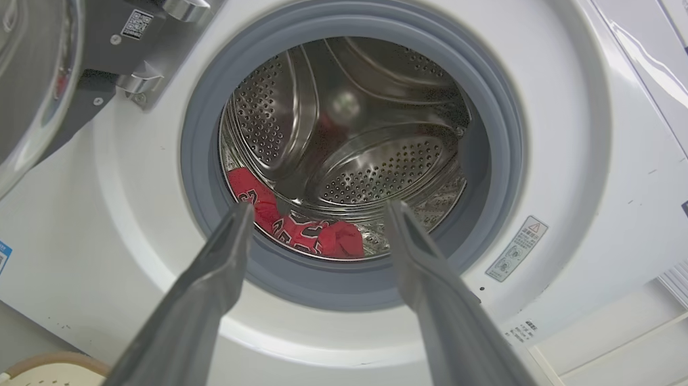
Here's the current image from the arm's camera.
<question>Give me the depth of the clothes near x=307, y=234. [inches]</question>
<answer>20.4 inches.</answer>
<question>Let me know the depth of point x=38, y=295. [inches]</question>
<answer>Around 16.0 inches.</answer>
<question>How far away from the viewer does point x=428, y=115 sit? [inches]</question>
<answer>27.4 inches, roughly.</answer>
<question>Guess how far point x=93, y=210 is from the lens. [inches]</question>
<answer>The depth is 13.5 inches.</answer>
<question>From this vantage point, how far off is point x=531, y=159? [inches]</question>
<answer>12.9 inches or so.</answer>
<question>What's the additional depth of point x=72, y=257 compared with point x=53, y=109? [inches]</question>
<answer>by 9.5 inches</answer>
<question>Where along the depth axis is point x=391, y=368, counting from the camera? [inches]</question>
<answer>17.0 inches or so.</answer>
